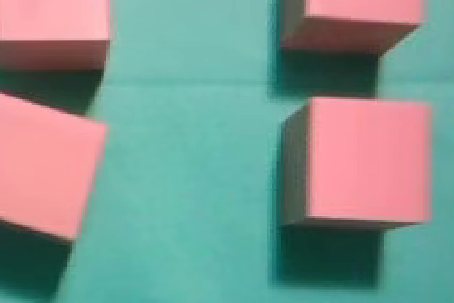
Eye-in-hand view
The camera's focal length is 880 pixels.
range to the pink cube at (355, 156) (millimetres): 222
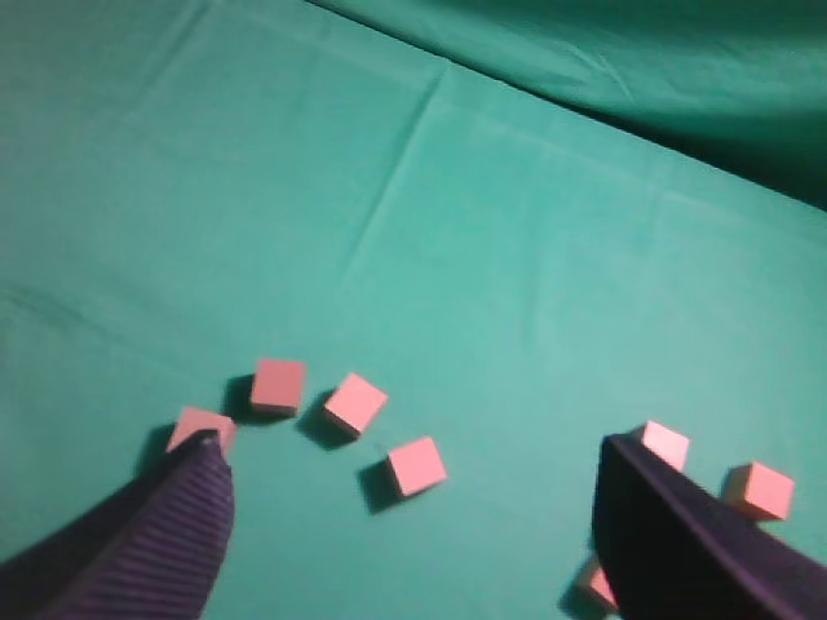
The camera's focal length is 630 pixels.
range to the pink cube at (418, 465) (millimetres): 402
